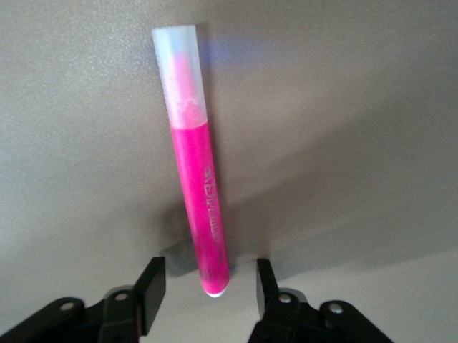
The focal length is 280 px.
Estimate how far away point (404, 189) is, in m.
0.129
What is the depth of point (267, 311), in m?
0.105
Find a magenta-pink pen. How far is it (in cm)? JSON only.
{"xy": [175, 42], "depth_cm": 9.8}
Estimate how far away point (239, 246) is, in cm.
15.2
